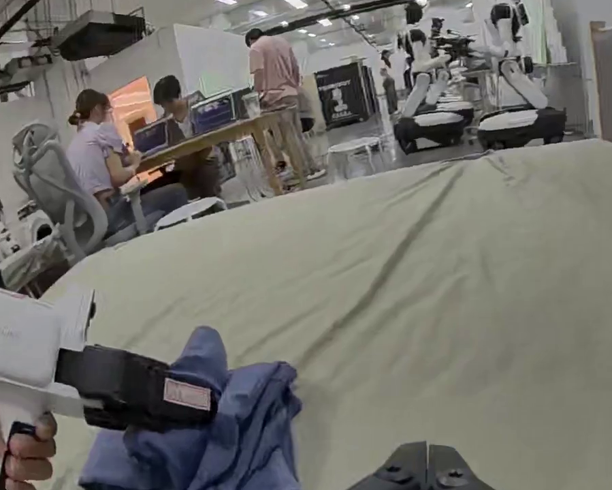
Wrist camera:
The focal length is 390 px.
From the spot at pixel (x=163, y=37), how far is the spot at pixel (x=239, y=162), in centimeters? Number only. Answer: 501.2
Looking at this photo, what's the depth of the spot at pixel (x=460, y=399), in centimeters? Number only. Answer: 29.1
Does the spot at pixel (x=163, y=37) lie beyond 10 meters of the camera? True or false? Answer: False.
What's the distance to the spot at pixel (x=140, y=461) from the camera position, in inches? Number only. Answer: 11.3
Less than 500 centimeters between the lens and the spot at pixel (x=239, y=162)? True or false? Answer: True.
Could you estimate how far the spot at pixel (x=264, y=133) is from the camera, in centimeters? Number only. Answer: 215.0
